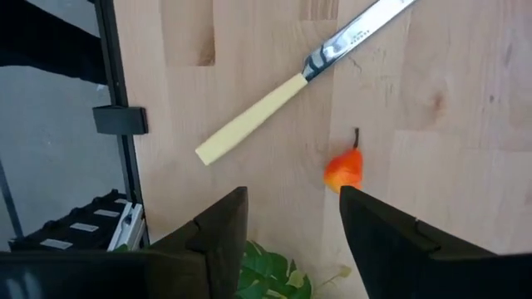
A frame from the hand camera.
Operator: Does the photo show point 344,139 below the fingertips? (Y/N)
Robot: N.
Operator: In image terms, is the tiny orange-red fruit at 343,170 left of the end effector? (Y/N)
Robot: N.
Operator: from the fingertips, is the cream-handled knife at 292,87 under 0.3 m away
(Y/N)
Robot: Y.
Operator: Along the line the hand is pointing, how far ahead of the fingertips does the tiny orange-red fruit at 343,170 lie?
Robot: 0.08 m.
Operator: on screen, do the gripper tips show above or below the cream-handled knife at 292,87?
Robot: Below.
